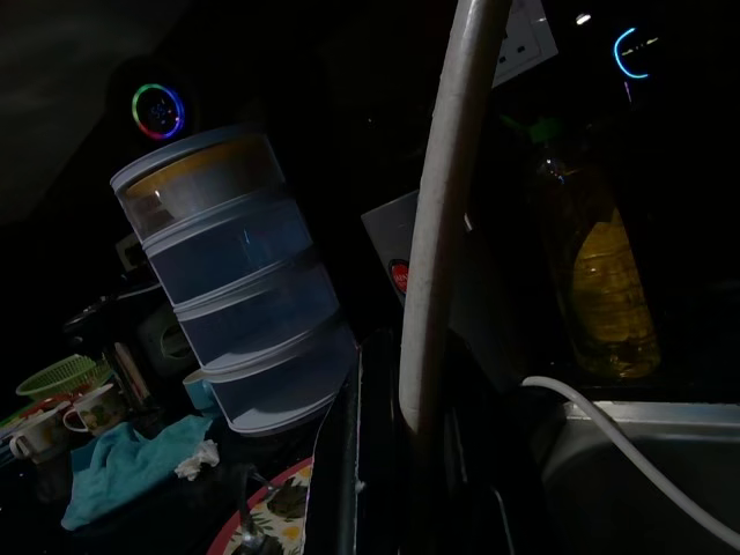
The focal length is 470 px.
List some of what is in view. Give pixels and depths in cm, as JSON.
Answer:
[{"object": "handle", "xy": [445, 231], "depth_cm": 6.5}]

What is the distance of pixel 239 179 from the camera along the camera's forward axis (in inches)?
25.25

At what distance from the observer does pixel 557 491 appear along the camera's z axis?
0.413 metres

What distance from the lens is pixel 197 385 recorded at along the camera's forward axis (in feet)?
2.601

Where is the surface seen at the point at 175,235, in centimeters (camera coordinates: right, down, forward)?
(-26.0, -4.6, 62.6)

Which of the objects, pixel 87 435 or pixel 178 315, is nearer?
pixel 178 315

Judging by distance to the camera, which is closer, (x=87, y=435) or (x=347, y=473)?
(x=347, y=473)

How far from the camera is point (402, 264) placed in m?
0.496

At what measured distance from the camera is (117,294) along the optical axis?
0.837 meters

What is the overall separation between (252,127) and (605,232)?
0.473m

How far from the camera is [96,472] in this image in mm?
719

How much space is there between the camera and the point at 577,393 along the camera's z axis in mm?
453

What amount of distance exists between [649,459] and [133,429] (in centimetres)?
75.7

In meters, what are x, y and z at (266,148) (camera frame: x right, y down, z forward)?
(-0.146, -0.172, 0.664)

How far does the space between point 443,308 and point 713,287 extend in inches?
20.38

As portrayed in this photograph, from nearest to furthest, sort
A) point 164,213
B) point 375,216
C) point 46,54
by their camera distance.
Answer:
point 375,216 < point 164,213 < point 46,54

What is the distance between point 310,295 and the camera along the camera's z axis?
680mm

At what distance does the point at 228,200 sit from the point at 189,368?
38.8 cm
